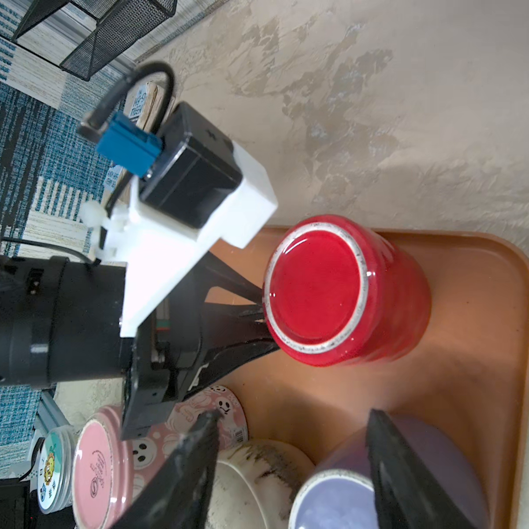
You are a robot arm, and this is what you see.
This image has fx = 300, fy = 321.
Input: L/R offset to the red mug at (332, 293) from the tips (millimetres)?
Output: About 23 millimetres to the right.
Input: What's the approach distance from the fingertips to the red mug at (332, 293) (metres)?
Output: The red mug at (332, 293) is 0.073 metres ahead.
